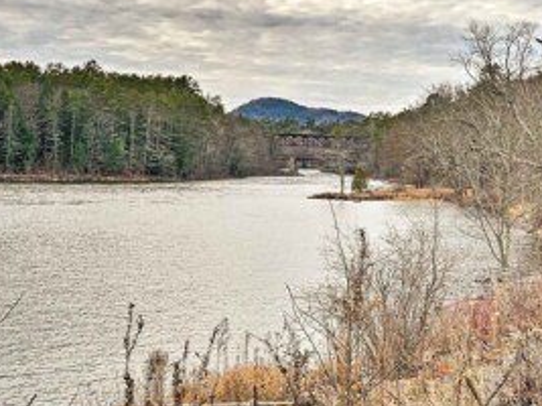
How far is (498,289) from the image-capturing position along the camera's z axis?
21.9m

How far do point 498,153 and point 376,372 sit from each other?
24.1 meters

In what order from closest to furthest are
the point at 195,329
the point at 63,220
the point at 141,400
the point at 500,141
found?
1. the point at 141,400
2. the point at 195,329
3. the point at 500,141
4. the point at 63,220

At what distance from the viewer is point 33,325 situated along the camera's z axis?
22.2m

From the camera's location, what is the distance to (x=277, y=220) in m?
59.8

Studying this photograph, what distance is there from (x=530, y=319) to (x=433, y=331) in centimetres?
195

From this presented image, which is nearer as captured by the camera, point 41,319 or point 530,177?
point 41,319

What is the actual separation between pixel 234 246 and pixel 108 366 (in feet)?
76.7

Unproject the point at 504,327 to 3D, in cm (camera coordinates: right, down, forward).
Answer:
(419, 226, 1680)

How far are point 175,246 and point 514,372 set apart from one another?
109 ft

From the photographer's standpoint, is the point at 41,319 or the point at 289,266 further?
the point at 289,266

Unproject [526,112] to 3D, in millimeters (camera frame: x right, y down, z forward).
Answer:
(10555, -3738, 38751)

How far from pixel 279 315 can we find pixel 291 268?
10260 millimetres

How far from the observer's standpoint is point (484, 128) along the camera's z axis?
37.0 meters

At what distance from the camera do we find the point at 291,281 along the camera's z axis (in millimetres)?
31664

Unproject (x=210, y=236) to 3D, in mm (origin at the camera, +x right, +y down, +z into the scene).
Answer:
(-3124, 1711, 46226)

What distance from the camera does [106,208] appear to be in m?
65.5

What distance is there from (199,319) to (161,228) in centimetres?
2691

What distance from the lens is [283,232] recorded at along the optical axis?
167 ft

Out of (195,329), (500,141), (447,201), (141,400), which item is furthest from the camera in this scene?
(447,201)

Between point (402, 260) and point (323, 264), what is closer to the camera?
point (402, 260)

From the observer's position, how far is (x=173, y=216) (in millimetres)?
59492

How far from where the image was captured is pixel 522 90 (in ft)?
132
